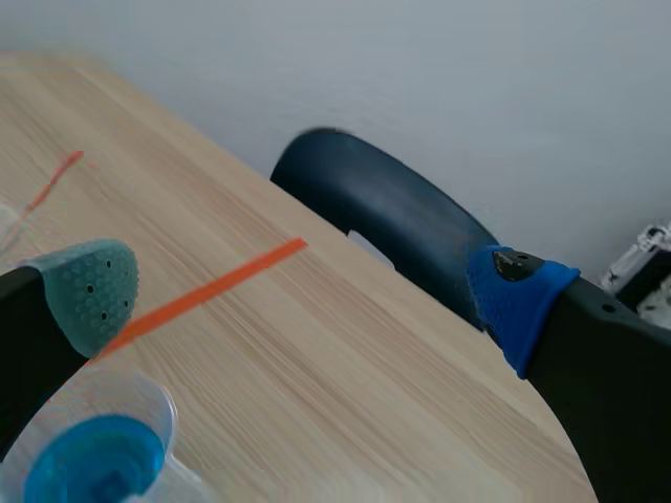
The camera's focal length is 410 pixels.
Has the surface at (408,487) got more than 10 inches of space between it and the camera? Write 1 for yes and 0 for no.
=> 1
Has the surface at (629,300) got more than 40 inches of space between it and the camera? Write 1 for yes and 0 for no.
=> 1
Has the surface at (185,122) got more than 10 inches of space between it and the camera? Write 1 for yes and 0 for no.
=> 1
